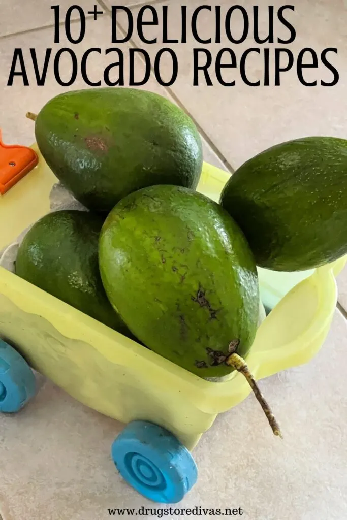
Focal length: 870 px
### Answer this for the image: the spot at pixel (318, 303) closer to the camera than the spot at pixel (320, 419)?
yes

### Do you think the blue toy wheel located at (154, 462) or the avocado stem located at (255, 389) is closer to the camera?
the avocado stem

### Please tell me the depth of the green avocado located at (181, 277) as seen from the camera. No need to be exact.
565 mm

